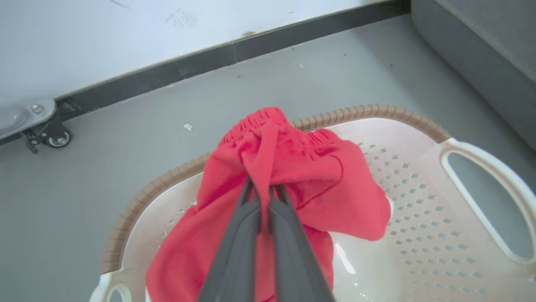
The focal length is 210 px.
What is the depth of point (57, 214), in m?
0.303
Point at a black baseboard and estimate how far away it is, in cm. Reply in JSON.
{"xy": [127, 86], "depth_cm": 37.9}
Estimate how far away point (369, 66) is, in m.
0.445
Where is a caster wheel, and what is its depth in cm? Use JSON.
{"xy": [55, 144], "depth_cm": 33.9}
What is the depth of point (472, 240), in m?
0.167
